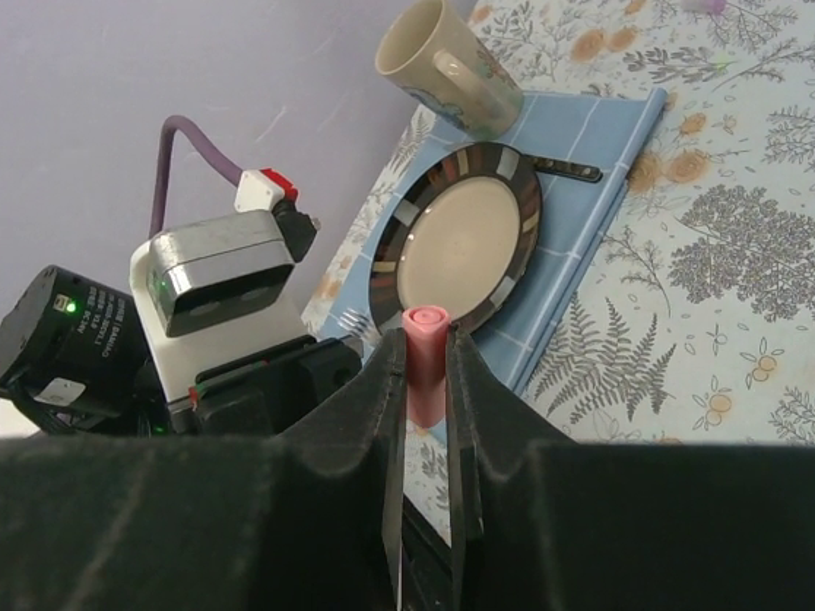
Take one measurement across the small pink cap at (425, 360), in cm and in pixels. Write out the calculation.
Actual span ≈ 3.2 cm
Edge pixels: (425, 306), (425, 427)
Span in the image = 427 − 306 = 121 px
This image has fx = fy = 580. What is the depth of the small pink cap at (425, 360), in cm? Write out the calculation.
Distance = focal length × actual span ÷ span in the image = 580 × 3.2 ÷ 121 = 15.3 cm
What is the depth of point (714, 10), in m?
0.481
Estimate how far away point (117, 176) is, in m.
0.635
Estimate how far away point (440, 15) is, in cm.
55.0
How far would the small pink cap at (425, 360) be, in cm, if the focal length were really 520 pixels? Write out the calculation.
Distance = focal length × actual span ÷ span in the image = 520 × 3.2 ÷ 121 = 13.8 cm
